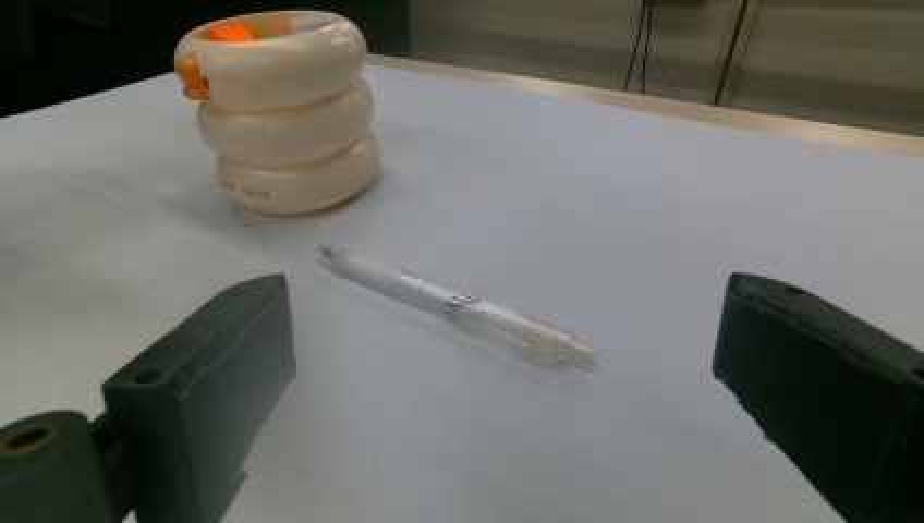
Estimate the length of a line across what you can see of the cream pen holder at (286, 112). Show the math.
Physical size ≈ 9.4 cm
Opposite edges: (199, 123), (372, 102)
Size in pixels = √((372 − 199)² + (123 − 102)²) = 174 px
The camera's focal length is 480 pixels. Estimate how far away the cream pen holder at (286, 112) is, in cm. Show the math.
Distance from the camera = focal length × physical size ÷ size in pixels = 480 × 9.4 ÷ 174 = 25.9 cm
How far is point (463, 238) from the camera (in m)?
0.259
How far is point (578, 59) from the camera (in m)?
1.439
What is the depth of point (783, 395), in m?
0.078
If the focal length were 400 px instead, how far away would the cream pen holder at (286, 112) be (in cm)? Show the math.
Distance from the camera = focal length × physical size ÷ size in pixels = 400 × 9.4 ÷ 174 = 21.6 cm
